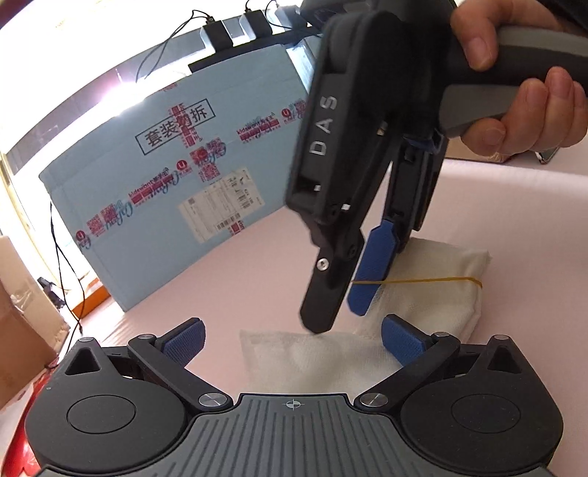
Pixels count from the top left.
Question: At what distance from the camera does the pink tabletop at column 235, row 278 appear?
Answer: around 32.3 centimeters

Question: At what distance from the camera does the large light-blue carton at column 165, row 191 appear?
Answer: around 38.7 centimeters

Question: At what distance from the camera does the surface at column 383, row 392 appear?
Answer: around 6.3 centimeters

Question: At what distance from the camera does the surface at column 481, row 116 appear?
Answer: around 9.0 centimeters

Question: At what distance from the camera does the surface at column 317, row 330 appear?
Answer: around 13.8 centimeters

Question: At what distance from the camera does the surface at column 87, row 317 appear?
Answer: around 47.7 centimeters

